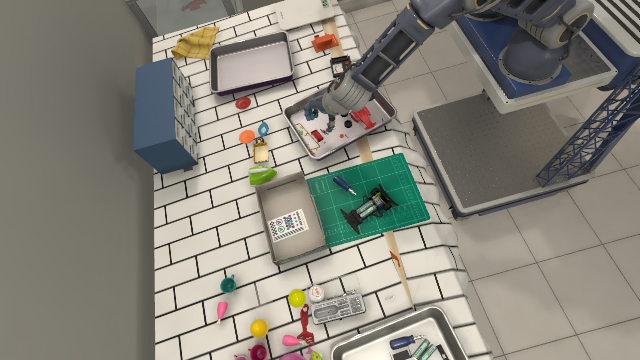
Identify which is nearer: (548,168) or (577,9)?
(577,9)

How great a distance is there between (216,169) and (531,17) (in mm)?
908

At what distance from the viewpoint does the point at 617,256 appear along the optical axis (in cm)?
149.7

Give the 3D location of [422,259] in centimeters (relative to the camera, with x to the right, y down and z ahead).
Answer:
(26.1, 20.2, 87.1)

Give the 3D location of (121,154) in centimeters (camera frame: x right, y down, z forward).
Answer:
(-59.5, -7.6, 102.7)

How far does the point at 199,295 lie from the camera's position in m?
0.907

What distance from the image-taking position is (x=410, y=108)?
1999 mm

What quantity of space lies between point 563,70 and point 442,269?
639mm

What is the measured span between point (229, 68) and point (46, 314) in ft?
3.082

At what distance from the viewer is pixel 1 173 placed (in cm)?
62.4

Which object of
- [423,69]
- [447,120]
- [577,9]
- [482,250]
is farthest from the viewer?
[423,69]

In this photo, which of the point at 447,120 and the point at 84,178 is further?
the point at 447,120

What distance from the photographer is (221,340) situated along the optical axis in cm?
84.9

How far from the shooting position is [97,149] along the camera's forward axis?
92.0cm

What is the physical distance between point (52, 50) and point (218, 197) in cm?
55.0

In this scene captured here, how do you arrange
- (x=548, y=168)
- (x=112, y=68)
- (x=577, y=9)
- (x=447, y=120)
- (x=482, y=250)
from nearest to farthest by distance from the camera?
(x=577, y=9) < (x=112, y=68) < (x=548, y=168) < (x=482, y=250) < (x=447, y=120)

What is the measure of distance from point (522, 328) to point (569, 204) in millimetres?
640

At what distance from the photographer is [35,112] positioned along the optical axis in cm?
74.3

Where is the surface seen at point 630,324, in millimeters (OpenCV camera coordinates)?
(1249, 581, 1378)

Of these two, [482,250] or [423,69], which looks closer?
[482,250]

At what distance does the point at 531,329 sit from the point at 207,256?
1337 mm

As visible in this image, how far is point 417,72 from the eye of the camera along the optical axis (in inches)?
83.23

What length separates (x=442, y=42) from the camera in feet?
7.215
